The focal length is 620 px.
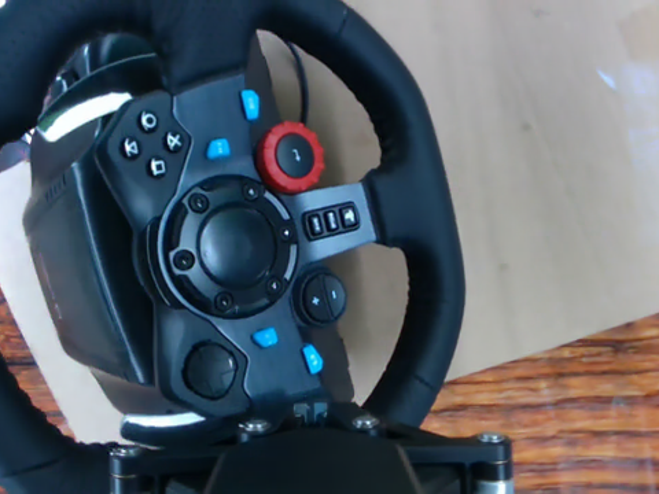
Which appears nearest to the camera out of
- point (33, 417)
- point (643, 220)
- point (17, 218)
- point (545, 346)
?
point (33, 417)

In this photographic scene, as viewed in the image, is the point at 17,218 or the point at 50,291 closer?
the point at 50,291

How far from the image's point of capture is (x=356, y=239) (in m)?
0.339

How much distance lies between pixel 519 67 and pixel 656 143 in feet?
0.323

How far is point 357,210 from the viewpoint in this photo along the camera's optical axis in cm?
33.7

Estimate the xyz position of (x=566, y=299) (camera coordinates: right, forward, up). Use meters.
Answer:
(0.162, 0.429, -0.036)

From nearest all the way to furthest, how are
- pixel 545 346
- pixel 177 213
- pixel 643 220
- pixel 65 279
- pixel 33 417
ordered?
1. pixel 33 417
2. pixel 177 213
3. pixel 65 279
4. pixel 643 220
5. pixel 545 346

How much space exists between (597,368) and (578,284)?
6.3 centimetres

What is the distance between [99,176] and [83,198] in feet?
0.049

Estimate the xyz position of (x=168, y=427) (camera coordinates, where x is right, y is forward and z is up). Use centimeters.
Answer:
(-7.8, 29.8, -8.7)

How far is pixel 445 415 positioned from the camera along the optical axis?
47.0 centimetres

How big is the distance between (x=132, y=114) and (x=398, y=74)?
0.468 feet

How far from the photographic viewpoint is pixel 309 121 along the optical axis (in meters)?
0.452

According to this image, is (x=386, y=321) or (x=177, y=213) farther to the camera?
(x=386, y=321)

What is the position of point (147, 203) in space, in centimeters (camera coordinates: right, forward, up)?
(-8.4, 28.6, 2.0)

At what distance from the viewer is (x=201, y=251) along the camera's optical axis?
291 mm

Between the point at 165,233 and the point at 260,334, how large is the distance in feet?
0.219

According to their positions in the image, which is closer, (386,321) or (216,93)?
(216,93)

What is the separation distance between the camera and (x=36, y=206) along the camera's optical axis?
397 mm

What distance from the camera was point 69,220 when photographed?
0.348 meters

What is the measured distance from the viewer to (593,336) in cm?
43.5

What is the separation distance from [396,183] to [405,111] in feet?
0.128

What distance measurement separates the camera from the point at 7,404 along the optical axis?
0.233 meters
